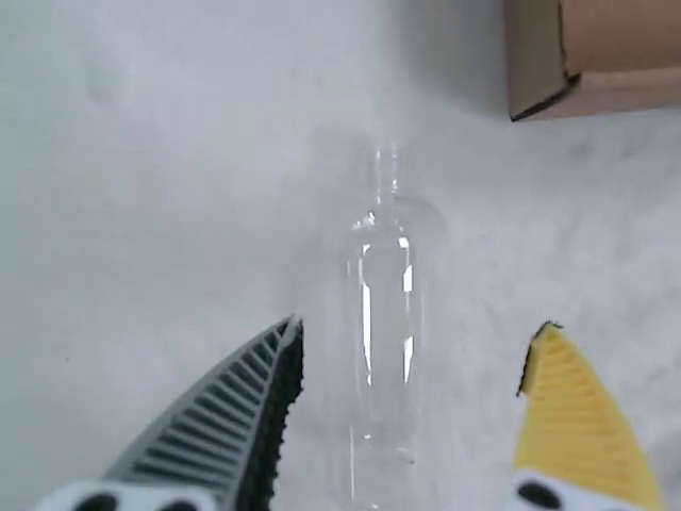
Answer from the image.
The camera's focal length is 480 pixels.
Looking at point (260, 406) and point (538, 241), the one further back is point (538, 241).
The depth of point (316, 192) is 7 inches.
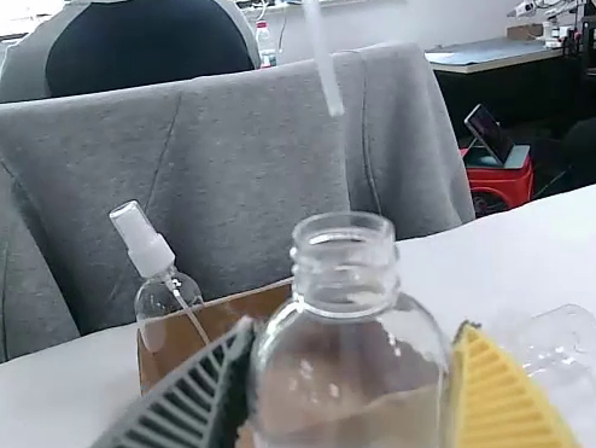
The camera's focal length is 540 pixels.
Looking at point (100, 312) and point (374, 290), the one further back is point (100, 312).
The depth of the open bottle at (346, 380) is 4 inches.
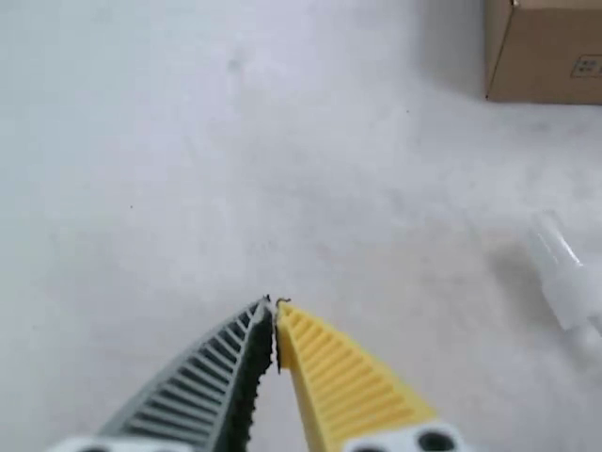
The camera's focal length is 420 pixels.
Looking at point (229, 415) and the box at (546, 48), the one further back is the box at (546, 48).
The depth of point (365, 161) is 9 inches.
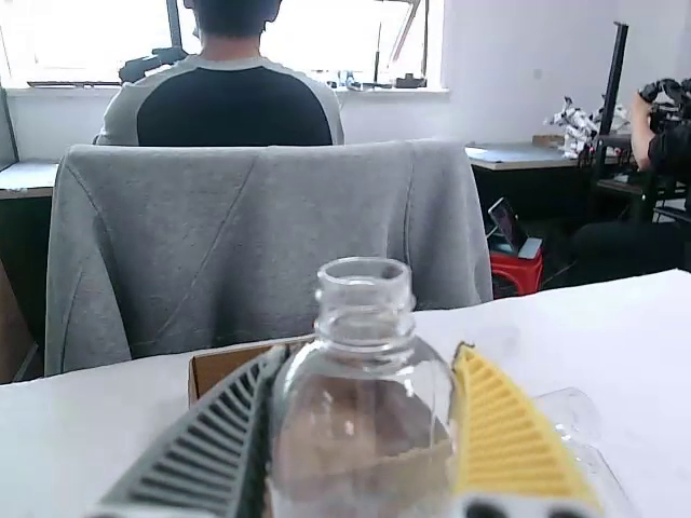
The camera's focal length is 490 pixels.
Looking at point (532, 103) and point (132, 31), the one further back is point (532, 103).
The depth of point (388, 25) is 94 inches.
